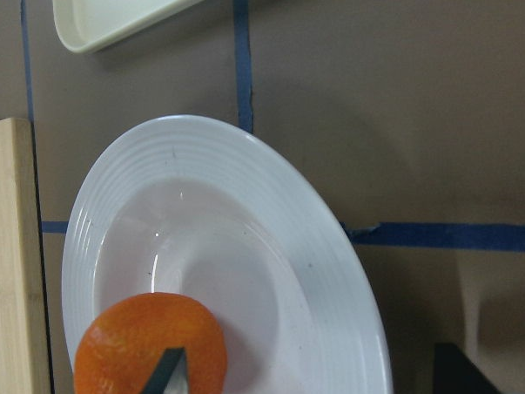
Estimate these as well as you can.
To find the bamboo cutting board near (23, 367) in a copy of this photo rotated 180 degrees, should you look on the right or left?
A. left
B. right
B.
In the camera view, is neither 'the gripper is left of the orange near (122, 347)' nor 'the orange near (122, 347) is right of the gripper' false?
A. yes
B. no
B.
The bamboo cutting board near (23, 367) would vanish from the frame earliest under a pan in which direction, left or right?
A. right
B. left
A.
